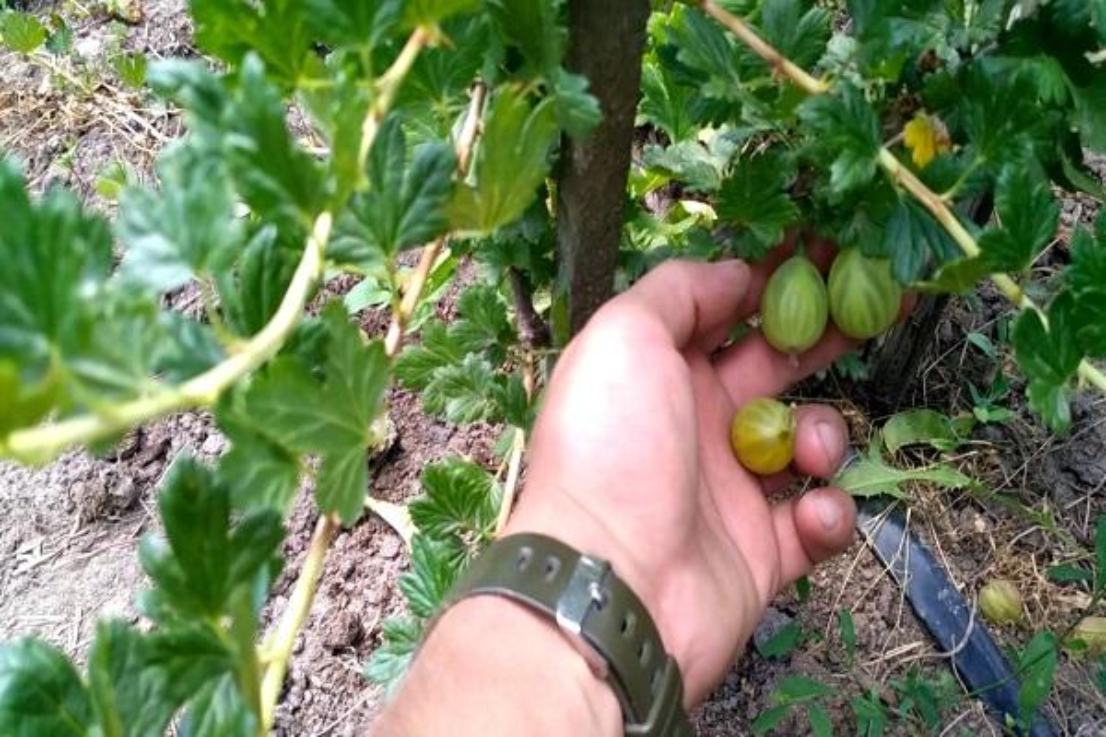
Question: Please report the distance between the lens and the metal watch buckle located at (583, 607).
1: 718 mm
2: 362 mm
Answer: 2

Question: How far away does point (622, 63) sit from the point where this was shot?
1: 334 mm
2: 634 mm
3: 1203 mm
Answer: 1

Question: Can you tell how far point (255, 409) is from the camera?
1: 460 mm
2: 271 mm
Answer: 2

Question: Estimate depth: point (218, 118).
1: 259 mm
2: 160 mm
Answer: 1

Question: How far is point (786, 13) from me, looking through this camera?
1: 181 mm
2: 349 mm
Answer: 2

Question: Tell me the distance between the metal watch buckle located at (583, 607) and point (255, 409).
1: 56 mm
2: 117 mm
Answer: 2

